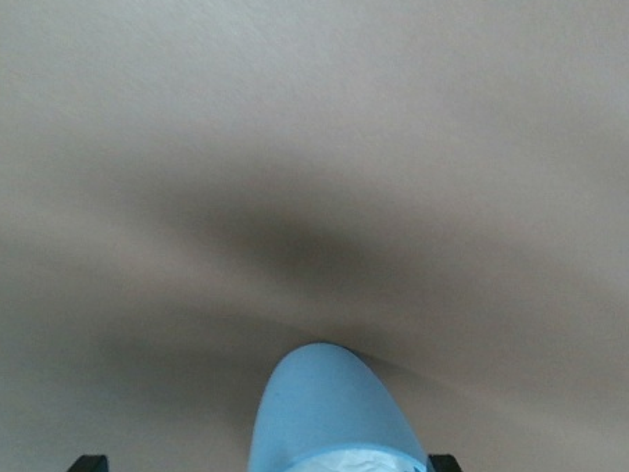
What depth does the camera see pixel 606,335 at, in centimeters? 30.5 cm
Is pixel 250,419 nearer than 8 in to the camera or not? no
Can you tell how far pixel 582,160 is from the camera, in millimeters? 275 mm
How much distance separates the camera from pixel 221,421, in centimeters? 29.7 cm
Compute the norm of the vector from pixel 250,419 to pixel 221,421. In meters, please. 0.016 m
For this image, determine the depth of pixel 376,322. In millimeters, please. 289 mm
